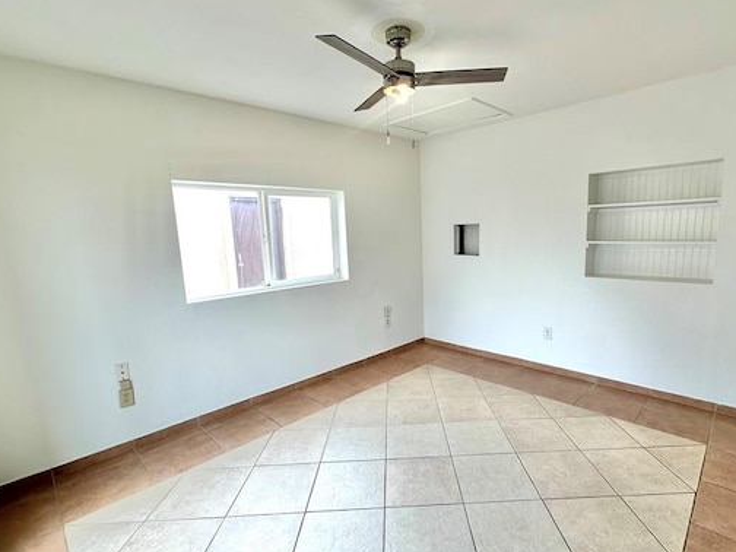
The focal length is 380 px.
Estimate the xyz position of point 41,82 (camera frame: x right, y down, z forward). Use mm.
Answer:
(-1758, -1047, 2301)

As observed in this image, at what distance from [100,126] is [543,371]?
12.8 feet

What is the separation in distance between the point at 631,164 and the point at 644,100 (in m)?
0.45

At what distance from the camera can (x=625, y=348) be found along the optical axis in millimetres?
2967

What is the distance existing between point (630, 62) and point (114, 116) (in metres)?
3.17

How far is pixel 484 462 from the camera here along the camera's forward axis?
7.19 feet

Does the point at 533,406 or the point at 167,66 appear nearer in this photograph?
the point at 167,66

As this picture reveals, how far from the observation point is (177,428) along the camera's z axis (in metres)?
2.83

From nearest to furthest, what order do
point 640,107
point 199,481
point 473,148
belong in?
point 199,481
point 640,107
point 473,148

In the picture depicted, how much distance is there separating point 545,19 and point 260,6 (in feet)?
4.33

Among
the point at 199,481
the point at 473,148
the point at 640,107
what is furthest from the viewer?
the point at 473,148

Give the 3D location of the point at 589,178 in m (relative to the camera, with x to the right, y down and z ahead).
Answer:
(1.86, -0.81, 3.07)

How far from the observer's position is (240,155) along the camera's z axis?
9.97ft

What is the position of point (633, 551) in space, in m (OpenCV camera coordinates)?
(1.13, 1.17, 1.49)

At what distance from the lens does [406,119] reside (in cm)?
343

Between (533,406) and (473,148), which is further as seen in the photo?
(473,148)

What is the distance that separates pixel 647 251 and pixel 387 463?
2689 mm

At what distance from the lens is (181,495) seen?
7.02ft

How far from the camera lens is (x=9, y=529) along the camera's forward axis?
6.61 ft

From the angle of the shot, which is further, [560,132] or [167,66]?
[560,132]

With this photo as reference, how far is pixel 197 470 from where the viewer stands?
2.37 metres

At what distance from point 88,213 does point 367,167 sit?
7.52ft

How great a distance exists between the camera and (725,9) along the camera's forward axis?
169 centimetres
